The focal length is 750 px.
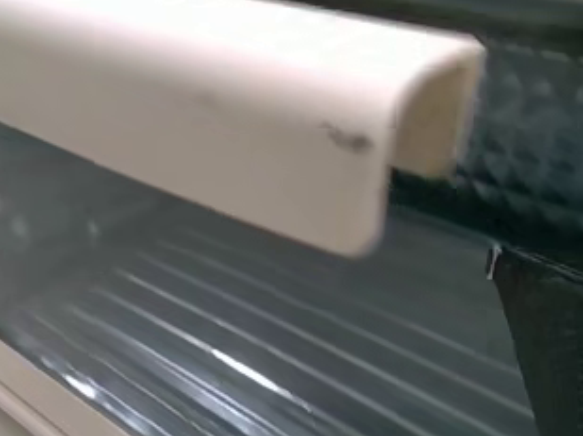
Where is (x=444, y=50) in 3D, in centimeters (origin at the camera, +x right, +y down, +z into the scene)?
(2.2, -2.4, 11.1)

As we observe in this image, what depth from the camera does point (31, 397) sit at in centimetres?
23.4

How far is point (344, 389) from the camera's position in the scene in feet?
0.89

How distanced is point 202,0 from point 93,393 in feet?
0.45

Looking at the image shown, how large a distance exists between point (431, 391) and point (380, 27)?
0.18 meters

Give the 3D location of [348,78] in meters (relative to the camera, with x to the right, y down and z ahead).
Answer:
(0.008, -0.019, 0.104)

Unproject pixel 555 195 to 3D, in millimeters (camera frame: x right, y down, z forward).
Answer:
(107, -9, 319)

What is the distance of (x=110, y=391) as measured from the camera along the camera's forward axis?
243mm

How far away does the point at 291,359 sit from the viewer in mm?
284

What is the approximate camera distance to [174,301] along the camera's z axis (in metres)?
0.31

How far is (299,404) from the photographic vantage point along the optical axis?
0.860 feet

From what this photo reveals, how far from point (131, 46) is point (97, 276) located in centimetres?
20.1

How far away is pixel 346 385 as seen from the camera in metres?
0.27

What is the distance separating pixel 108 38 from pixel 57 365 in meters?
0.14

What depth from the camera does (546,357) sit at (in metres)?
0.09

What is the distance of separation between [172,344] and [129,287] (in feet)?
0.12

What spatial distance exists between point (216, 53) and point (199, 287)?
21.1cm

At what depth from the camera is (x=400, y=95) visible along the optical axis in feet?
0.33
